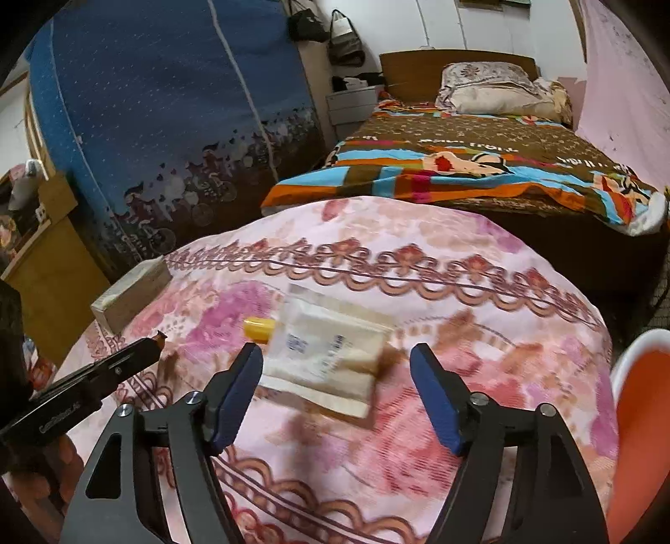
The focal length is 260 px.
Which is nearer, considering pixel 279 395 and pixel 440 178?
pixel 279 395

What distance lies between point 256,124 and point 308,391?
1237 millimetres

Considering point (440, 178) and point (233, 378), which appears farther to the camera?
point (440, 178)

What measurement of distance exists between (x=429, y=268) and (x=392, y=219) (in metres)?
0.061

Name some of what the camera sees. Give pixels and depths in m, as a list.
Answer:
- white pouch (325, 362): 0.130 m

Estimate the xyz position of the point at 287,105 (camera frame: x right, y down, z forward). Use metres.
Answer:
(-0.256, -1.007, 1.230)

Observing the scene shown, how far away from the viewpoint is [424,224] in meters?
0.193

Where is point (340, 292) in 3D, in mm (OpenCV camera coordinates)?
(5, 9, 171)

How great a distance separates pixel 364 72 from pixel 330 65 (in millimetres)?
320

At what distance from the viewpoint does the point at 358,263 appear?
0.182 m

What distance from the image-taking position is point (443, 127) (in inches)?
39.61

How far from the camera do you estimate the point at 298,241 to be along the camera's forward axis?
8.89 inches

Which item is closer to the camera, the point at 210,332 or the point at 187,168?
the point at 210,332

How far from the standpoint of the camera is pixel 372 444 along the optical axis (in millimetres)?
103

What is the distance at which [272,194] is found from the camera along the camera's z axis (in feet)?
1.895

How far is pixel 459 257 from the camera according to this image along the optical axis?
164mm

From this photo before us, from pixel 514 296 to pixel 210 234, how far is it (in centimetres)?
97.1

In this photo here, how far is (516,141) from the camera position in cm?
74.7
